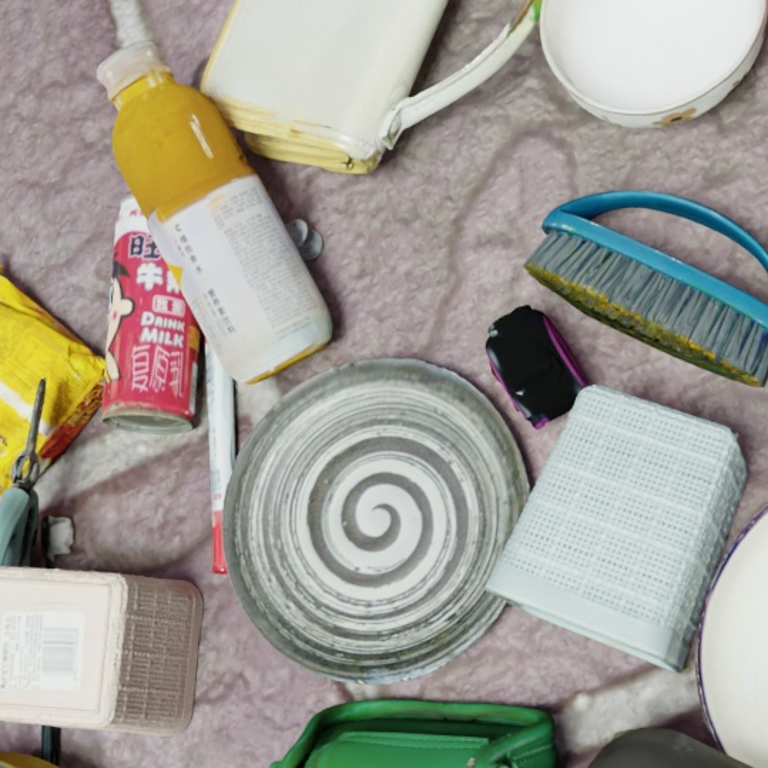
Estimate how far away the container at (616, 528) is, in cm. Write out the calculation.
Edges: (676, 410), (585, 637)
Actual span ≈ 11.9 cm
Span in the image = √((676 − 585)² + (637 − 410)²) = 245 px
Focal length ≈ 1310 px
Depth = focal length × actual span / span in the image = 1310 × 11.9 / 245 = 63.6 cm
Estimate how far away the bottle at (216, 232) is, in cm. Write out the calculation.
Edges: (121, 49), (289, 366)
Actual span ≈ 19.8 cm
Span in the image = √((289 − 121)² + (366 − 49)²) = 359 px
Depth = focal length × actual span / span in the image = 1310 × 19.8 / 359 = 72.3 cm
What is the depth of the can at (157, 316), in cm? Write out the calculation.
Edges: (136, 201), (119, 428)
Actual span ≈ 13.3 cm
Span in the image = √((136 − 119)² + (428 − 201)²) = 228 px
Depth = focal length × actual span / span in the image = 1310 × 13.3 / 228 = 76.4 cm
